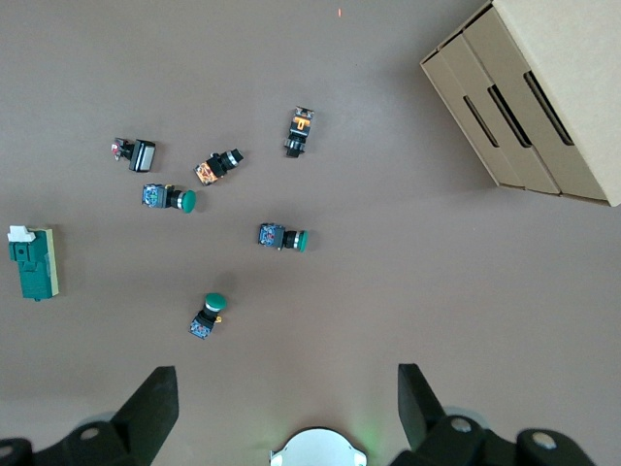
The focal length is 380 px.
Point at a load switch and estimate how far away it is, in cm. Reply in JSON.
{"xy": [34, 261], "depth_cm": 61.9}
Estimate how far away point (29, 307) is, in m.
0.678
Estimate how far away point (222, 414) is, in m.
0.724
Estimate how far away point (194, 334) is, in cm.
66.0
